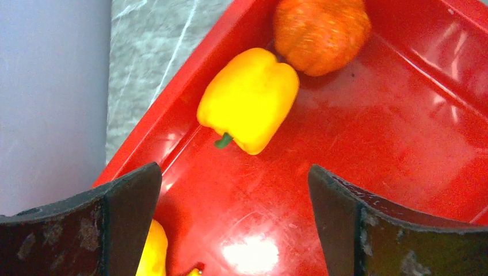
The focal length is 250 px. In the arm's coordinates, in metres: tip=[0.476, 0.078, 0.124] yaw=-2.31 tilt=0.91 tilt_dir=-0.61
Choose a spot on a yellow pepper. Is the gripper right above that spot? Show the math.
Yellow pepper: pixel (250, 95)
Spot straight below the gripper: (255, 158)
Gap right in the image ≈ 0.003 m
Gap up in the image ≈ 0.052 m
Image right, in the arm's axes = (cos(yaw), sin(yaw)) = (cos(-2.31), sin(-2.31)) = (-0.674, -0.739)
Image up, in the arm's axes = (-sin(yaw), cos(yaw)) = (0.739, -0.674)
Move = gap right × image right + gap up × image up = 0.003 × (-0.674, -0.739) + 0.052 × (0.739, -0.674) = (0.036, -0.037) m
Goal = tip + move = (0.476, 0.078) + (0.036, -0.037) = (0.512, 0.041) m
Distance to move = √(0.036² + (-0.037)²) = 0.052 m
Lined up (within 0.02 m)? 0.052 ≥ 0.02, so no
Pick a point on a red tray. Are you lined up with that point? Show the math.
Red tray: pixel (387, 121)
Spot straight below the gripper: (255, 158)
Gap right in the image ≈ 0.124 m
Gap up in the image ≈ 0.038 m
Image right, in the arm's axes = (cos(yaw), sin(yaw)) = (cos(-2.31), sin(-2.31)) = (-0.674, -0.739)
Image up, in the arm's axes = (-sin(yaw), cos(yaw)) = (0.739, -0.674)
Move = gap right × image right + gap up × image up = 0.124 × (-0.674, -0.739) + 0.038 × (0.739, -0.674) = (-0.055, -0.117) m
Goal = tip + move = (0.476, 0.078) + (-0.055, -0.117) = (0.421, -0.039) m
Distance to move = √((-0.055)² + (-0.117)²) = 0.129 m
Lined up (within 0.02 m)? 0.129 ≥ 0.02, so no
